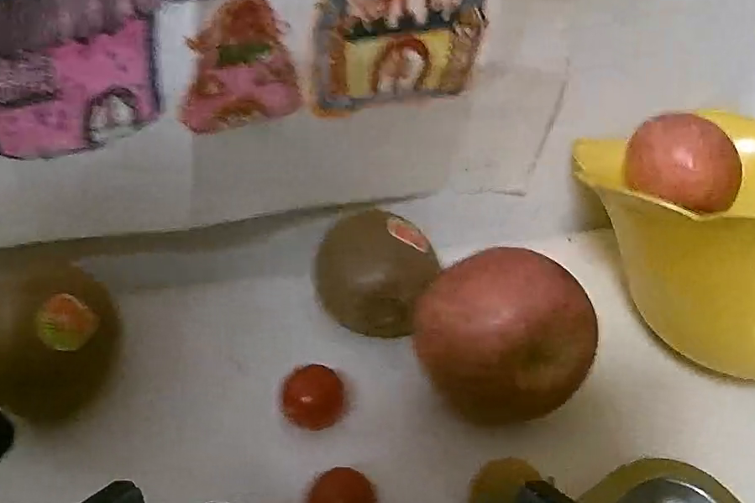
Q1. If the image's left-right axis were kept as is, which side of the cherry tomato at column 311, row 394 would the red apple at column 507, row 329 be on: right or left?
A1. right

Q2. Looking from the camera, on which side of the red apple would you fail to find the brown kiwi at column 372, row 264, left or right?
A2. right

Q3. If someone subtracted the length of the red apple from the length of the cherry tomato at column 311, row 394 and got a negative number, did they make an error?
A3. no

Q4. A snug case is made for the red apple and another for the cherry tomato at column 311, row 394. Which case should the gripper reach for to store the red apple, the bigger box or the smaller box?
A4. the bigger box

